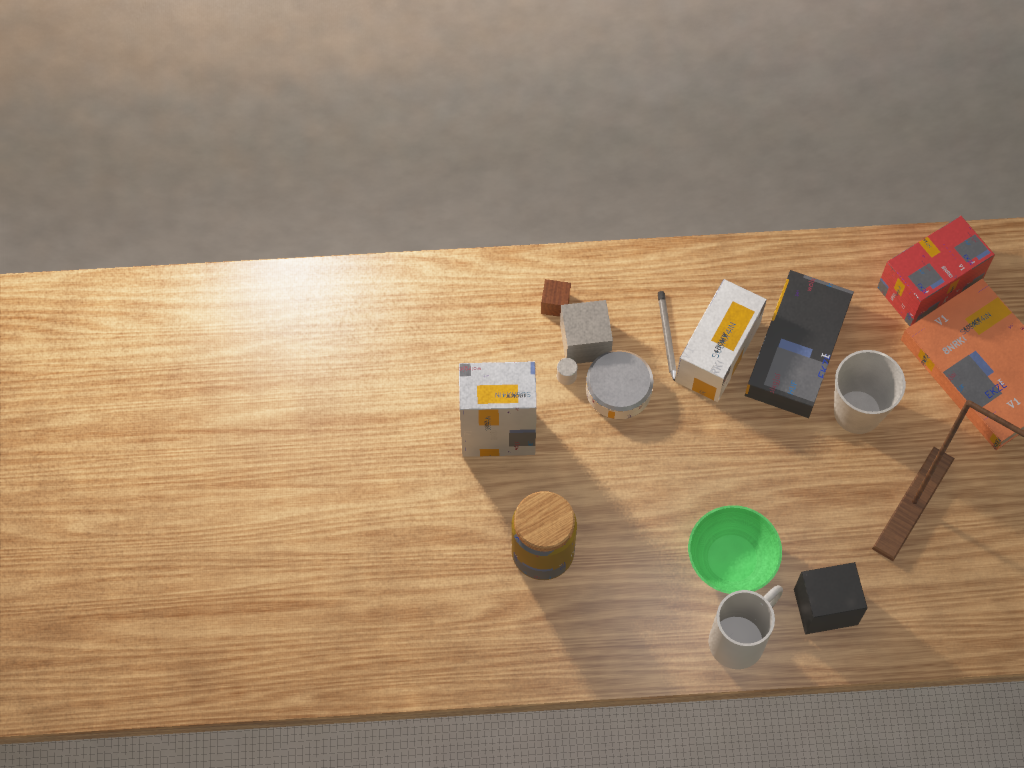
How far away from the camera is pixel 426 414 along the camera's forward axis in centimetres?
246.4

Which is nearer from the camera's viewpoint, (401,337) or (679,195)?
(401,337)

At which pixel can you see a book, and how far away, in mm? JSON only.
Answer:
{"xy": [975, 357], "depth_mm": 2465}

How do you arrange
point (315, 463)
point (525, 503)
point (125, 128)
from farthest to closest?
point (125, 128), point (315, 463), point (525, 503)

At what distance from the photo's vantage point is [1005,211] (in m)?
3.10

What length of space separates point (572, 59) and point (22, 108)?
75.6 cm

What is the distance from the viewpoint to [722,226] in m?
3.08

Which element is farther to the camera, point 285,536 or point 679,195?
point 679,195

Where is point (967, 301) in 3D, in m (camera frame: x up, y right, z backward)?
(0.107, 0.590, -2.497)

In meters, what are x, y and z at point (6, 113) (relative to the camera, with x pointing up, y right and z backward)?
(0.372, -0.695, -2.652)

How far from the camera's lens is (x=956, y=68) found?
270.1 cm

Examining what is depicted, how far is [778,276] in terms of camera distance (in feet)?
8.35

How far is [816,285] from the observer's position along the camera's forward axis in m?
2.50

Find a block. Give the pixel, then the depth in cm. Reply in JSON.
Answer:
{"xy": [555, 297], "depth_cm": 249.4}

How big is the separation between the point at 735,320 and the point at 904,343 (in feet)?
0.78

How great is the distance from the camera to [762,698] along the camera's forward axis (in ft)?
9.91

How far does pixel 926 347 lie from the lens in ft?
8.11

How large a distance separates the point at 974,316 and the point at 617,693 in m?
0.68

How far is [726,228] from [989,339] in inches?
27.48
